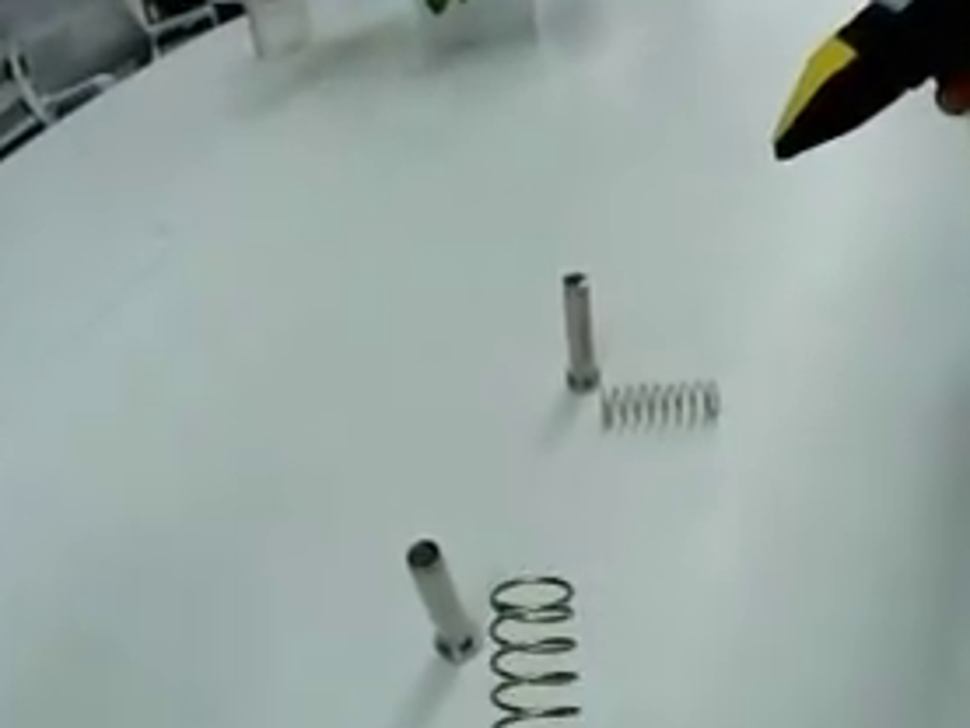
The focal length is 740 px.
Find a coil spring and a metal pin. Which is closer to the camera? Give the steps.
Coil spring: pixel (646, 400), depth ~ 34.1 cm
Metal pin: pixel (449, 624), depth ~ 24.7 cm
Compare the depths: 24.7 < 34.1
Closer to the camera: metal pin
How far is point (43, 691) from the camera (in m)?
0.256
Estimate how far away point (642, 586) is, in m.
0.274
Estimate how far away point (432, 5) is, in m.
0.684
